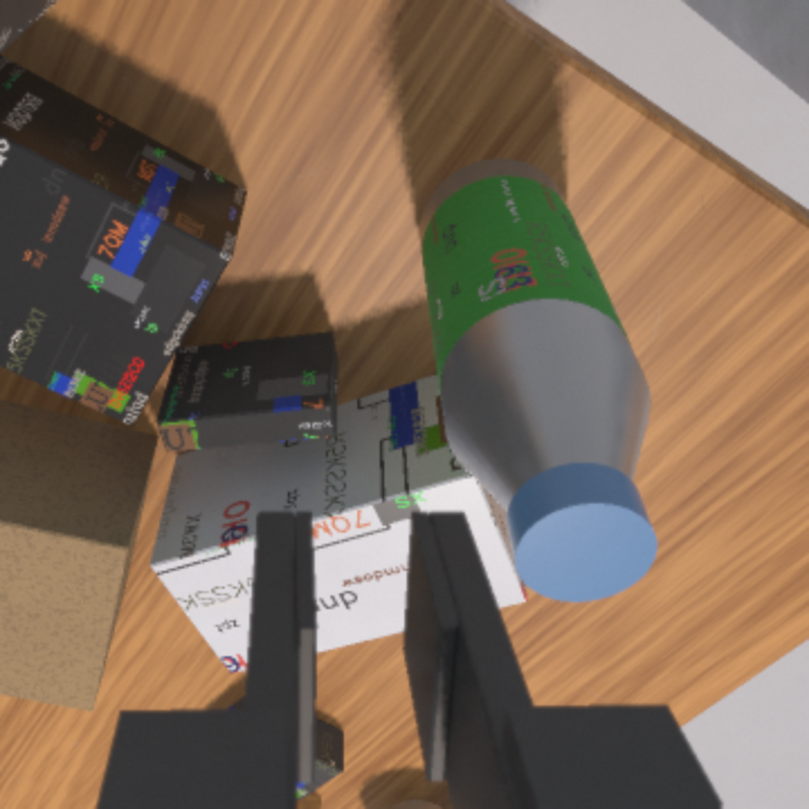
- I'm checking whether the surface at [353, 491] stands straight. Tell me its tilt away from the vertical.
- roughly 0 degrees
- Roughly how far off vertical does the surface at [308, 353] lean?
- roughly 0 degrees
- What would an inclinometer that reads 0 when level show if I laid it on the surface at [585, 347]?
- roughly 68 degrees
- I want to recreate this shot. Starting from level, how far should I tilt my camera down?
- roughly 53 degrees
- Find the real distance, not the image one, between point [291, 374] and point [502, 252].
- roughly 10.2 cm
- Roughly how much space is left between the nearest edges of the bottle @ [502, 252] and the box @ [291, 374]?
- roughly 4.5 cm
